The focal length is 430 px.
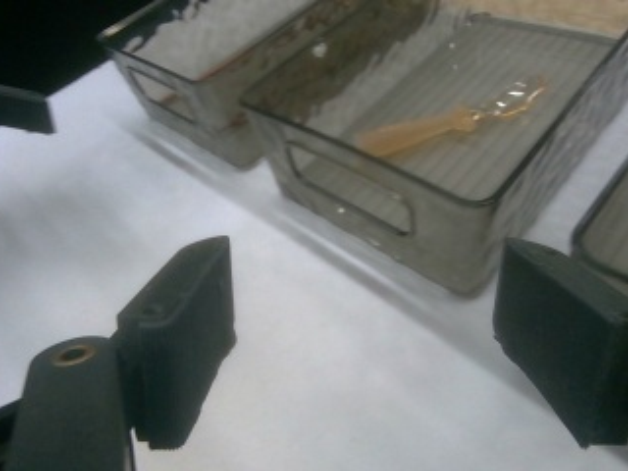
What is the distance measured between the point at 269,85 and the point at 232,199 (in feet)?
0.290

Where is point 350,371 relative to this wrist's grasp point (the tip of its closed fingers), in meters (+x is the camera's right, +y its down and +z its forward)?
(0.006, 0.060, 0.096)

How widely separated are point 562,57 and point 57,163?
1.402 ft

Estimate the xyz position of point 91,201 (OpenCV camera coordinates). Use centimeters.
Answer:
(-17.6, -2.7, 34.1)

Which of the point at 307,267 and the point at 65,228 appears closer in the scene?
the point at 307,267

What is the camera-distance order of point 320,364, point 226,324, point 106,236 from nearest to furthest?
point 226,324 → point 320,364 → point 106,236

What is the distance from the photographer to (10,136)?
1.417 ft

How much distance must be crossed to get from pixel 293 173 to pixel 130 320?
19.5 cm

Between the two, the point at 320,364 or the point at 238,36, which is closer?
the point at 320,364

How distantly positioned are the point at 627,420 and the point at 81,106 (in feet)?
1.631

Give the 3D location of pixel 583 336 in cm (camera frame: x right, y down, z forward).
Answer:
(4.5, 1.7, 6.9)

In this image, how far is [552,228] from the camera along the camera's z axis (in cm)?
23.0

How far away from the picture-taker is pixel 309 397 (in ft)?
0.673

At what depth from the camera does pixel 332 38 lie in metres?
0.269

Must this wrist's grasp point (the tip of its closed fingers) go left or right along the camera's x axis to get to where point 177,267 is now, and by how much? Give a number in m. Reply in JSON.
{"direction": "left", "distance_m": 0.038}

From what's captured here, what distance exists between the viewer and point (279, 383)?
0.213 m

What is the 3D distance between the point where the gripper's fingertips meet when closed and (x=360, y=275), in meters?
0.131

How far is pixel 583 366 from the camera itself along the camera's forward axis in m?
0.069

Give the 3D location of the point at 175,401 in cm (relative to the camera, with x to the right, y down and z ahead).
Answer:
(-2.2, 2.6, 6.8)

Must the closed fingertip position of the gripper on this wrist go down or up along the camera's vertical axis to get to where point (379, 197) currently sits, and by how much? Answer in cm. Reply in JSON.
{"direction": "up", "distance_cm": 2.7}

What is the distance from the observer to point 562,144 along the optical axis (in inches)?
7.66

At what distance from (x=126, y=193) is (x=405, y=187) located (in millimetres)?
243

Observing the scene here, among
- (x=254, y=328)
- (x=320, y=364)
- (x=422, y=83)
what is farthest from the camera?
(x=422, y=83)

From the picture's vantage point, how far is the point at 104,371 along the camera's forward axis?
0.201 ft

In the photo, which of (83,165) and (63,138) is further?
(63,138)

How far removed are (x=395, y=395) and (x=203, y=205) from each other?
0.188 meters

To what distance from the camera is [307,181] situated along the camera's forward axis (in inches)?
9.93
